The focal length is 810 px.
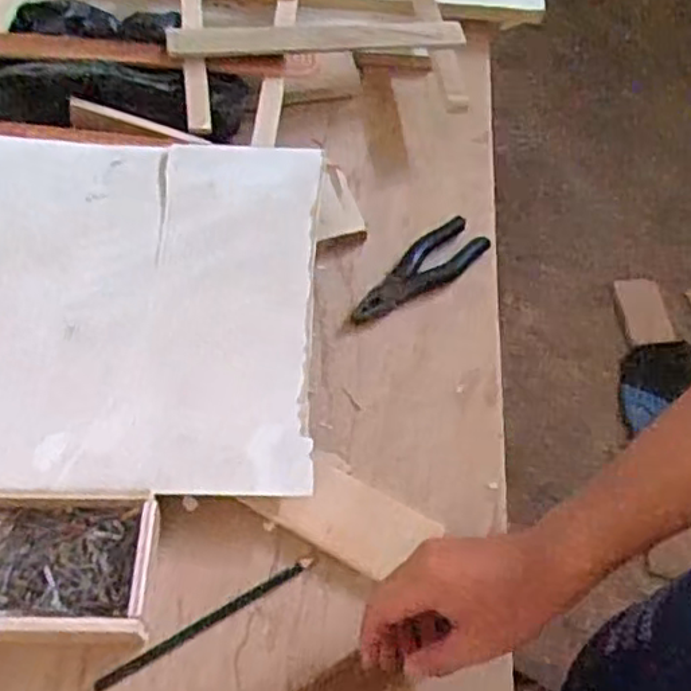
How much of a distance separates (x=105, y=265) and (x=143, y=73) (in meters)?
0.220

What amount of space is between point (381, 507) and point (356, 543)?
1.26 inches

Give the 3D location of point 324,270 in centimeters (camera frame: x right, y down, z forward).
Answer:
(-1.8, -6.7, 71.9)

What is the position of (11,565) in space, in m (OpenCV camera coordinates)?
(-0.232, 0.152, 0.578)

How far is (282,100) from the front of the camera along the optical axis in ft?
2.658

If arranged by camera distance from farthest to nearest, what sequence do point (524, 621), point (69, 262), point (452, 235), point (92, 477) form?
1. point (452, 235)
2. point (69, 262)
3. point (92, 477)
4. point (524, 621)

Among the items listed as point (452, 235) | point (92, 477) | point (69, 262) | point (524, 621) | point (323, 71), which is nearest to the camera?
point (524, 621)

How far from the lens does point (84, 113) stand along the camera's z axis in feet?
2.409

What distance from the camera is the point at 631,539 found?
0.480 meters

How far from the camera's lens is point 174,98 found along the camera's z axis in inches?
30.00

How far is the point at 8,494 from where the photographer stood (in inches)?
23.03

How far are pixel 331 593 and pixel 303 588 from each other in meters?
0.020

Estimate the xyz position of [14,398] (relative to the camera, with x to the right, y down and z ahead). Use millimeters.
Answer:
(-251, 40, 622)

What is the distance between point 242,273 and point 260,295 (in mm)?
25

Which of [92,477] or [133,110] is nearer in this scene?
[92,477]

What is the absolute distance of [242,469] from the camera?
0.601m

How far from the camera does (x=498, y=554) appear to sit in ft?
1.654

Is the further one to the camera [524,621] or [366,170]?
[366,170]

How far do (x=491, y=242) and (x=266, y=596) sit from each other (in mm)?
364

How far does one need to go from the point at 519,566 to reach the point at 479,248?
327mm

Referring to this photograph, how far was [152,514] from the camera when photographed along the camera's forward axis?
586 mm

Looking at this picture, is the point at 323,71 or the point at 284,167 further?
the point at 323,71

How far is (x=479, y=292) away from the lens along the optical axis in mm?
728
